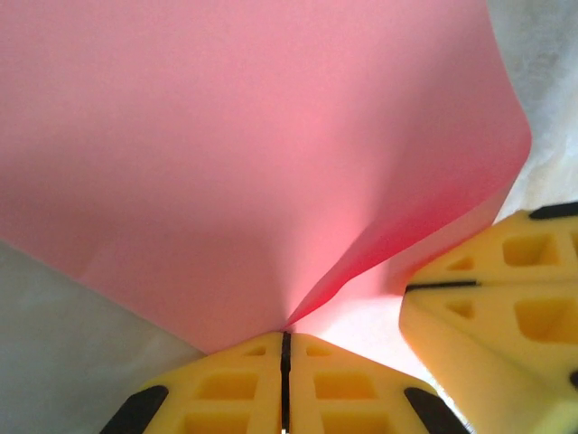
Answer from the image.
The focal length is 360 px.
(1) Nearer to camera: pixel (114, 231), or pixel (330, 173)?
Solution: pixel (114, 231)
(2) Depth estimate for pixel (254, 129), please. Answer in centimeters.
Solution: 6.5cm
(3) Where along the depth axis is pixel (128, 391), counting from the camera (centimeters)?
Solution: 7.2cm
(4) What's the depth to pixel (81, 381) (centimeters)?
Solution: 6.5cm
(5) What distance is pixel (223, 250) from the camera at (centimeters)?
Solution: 7.1cm
(6) Give me the depth of pixel (218, 177). Answer in centimeters.
Solution: 6.5cm
(7) Pixel (128, 391) and pixel (254, 129): distance (centimeters)?
Solution: 5.8cm
